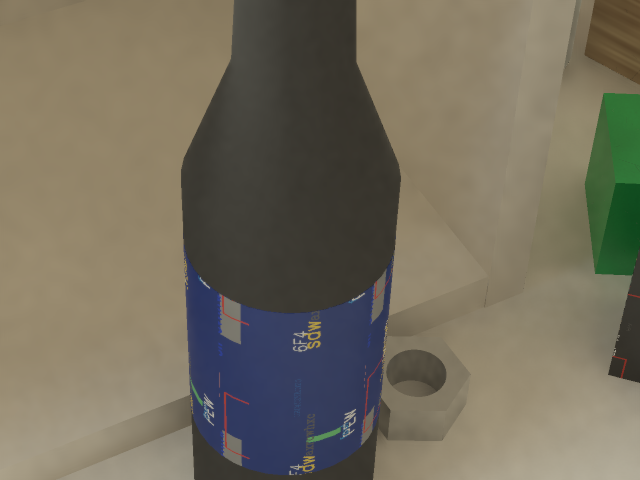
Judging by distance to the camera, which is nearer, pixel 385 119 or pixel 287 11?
pixel 287 11

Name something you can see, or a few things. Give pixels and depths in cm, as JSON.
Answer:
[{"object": "nut", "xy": [431, 371], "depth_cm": 56.5}]

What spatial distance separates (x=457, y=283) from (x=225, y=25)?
0.547ft

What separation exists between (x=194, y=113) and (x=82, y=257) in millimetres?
86

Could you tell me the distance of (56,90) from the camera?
2.120 feet

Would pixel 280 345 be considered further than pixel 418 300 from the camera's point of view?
No

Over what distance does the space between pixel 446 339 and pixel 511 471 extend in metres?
0.060

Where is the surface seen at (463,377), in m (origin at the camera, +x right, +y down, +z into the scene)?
(0.049, 0.047, 0.552)

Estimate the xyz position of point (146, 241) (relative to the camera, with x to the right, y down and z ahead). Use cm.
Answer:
(-6.3, 0.1, 59.1)

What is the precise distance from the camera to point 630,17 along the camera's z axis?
66.6 cm

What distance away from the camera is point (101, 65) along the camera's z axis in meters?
0.657

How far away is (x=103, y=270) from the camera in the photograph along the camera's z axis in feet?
1.907

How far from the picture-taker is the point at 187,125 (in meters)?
0.635

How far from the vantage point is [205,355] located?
1.545ft

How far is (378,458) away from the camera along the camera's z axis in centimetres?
54.9

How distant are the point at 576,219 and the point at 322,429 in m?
0.189

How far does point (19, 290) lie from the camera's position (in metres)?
0.573

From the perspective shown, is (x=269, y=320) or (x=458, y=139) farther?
(x=458, y=139)
